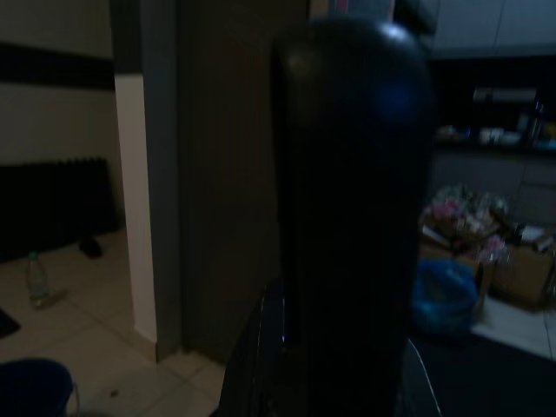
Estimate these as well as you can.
pixel (375, 142) camera depth: 52 millimetres
d(pixel (375, 142), pixel (128, 95)): 1139 millimetres
pixel (262, 316) camera range: 82 millimetres
pixel (128, 95) z-depth: 1039 millimetres
